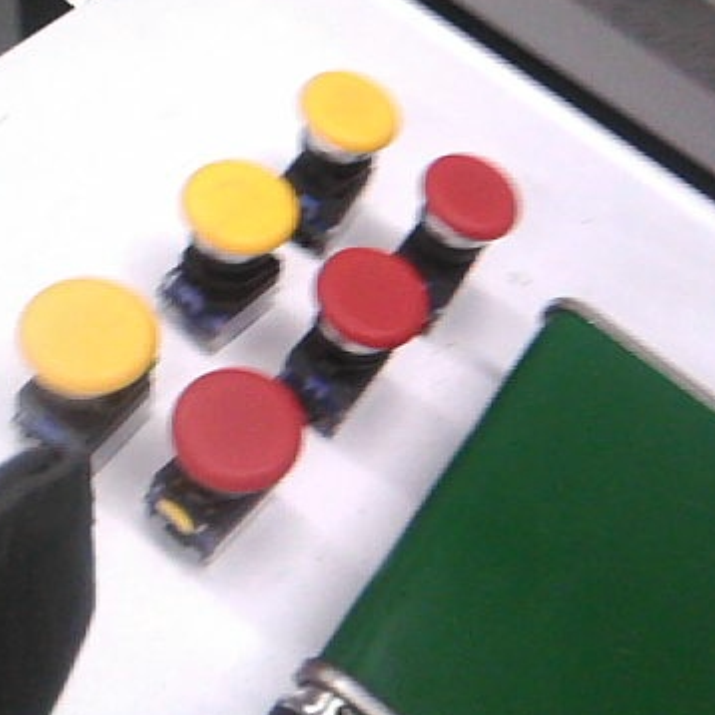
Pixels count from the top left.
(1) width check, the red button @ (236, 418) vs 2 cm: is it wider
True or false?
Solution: true
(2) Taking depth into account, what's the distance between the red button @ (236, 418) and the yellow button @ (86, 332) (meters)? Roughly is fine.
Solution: 0.05 m
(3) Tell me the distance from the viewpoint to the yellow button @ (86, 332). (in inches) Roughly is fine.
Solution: 11 in
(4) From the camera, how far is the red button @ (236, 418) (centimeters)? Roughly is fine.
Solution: 28 cm
